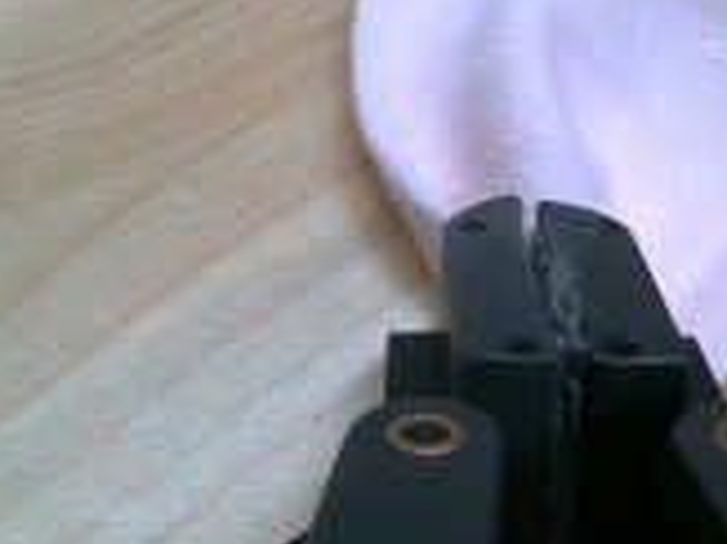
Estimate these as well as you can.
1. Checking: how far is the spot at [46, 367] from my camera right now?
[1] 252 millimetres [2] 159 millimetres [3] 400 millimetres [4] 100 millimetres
4
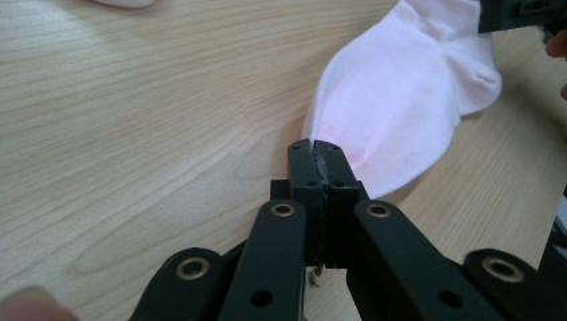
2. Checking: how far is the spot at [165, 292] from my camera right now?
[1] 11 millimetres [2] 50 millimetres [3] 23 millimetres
2
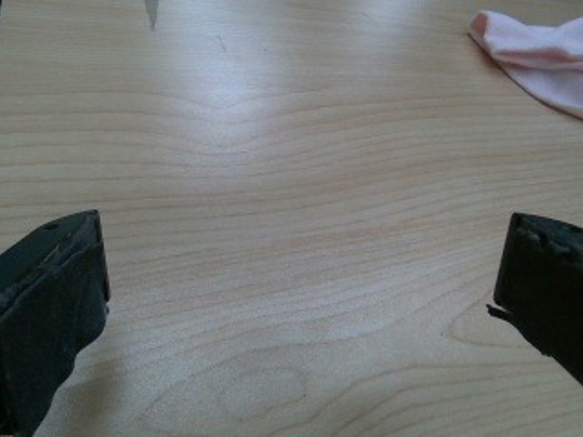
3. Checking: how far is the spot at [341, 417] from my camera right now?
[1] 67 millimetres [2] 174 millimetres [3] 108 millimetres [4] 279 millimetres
3
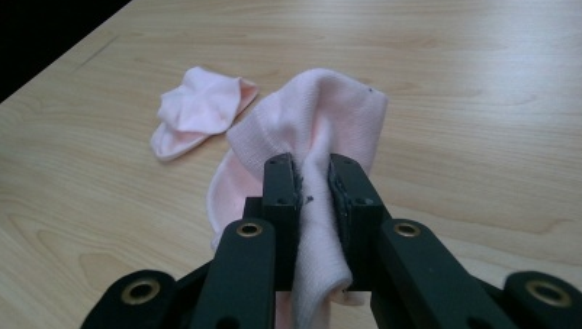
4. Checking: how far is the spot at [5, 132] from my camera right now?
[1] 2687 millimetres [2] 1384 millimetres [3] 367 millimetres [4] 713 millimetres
3
